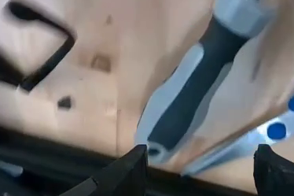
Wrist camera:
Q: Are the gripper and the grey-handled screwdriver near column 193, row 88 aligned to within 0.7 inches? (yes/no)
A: No
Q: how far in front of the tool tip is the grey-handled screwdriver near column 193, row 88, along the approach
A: It's 0.4 inches.
